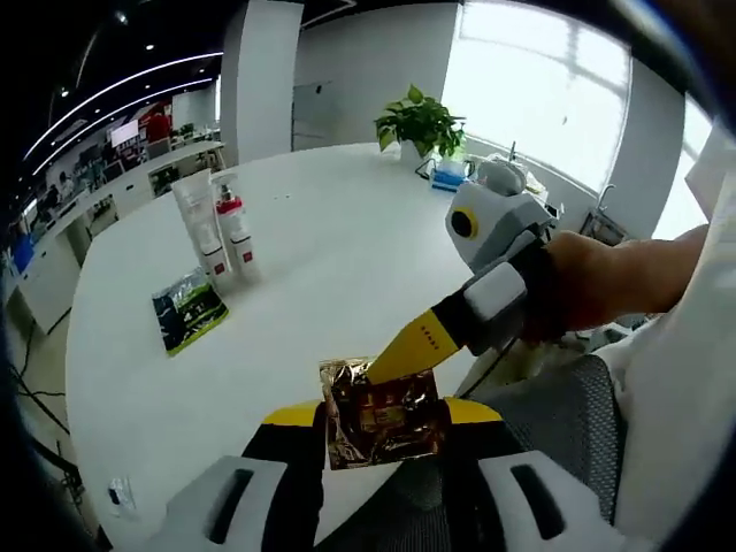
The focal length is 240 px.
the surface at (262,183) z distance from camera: 67.0 centimetres.
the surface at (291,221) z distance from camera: 49.0 centimetres.
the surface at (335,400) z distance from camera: 11.1 centimetres.
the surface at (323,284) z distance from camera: 35.7 centimetres.
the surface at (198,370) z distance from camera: 22.1 centimetres.
